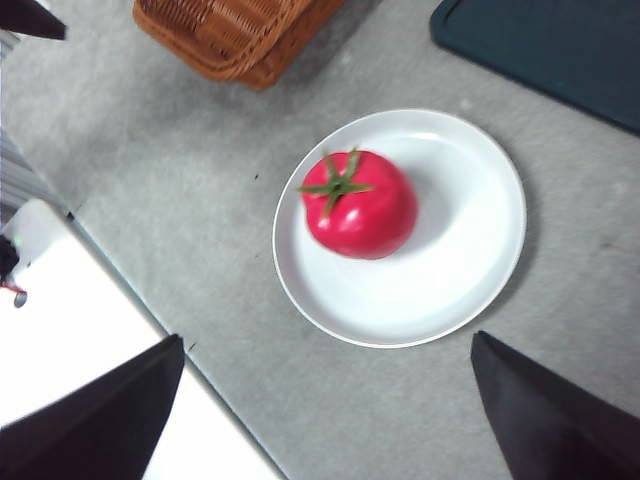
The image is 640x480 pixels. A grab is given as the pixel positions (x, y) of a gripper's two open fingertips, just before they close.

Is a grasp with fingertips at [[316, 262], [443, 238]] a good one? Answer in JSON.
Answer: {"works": false, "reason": "slips"}

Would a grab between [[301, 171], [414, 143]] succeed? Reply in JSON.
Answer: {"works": false, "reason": "slips"}

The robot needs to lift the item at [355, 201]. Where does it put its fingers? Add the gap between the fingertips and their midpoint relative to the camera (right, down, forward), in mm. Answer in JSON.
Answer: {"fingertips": [[309, 246], [410, 168]], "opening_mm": 90, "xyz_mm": [22, -22, 320]}

